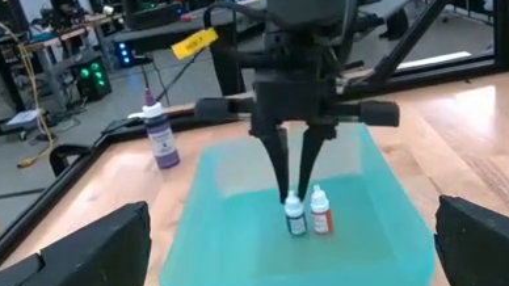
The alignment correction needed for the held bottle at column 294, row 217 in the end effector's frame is 3.2 cm right and 16.0 cm down.
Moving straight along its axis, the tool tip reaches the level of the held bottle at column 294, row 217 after 26.4 cm.
